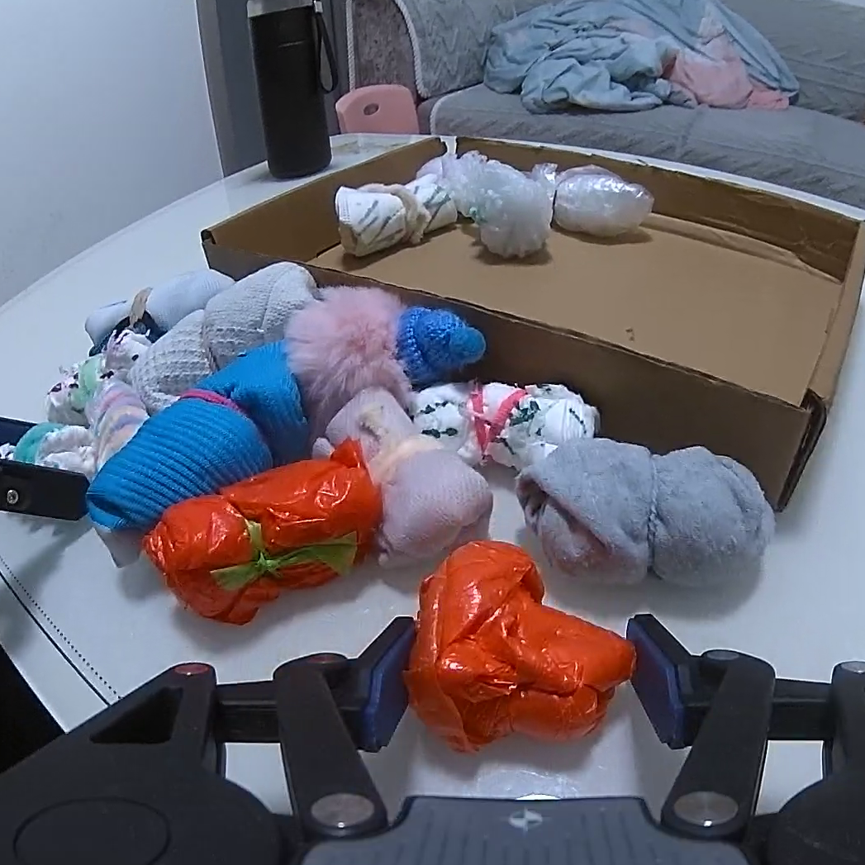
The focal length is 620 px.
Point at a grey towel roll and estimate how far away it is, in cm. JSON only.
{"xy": [612, 512], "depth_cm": 16.5}
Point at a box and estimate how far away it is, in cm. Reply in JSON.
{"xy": [704, 326], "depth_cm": 28.9}
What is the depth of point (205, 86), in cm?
118.1
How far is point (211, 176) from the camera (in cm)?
133.9
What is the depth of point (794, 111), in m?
1.21
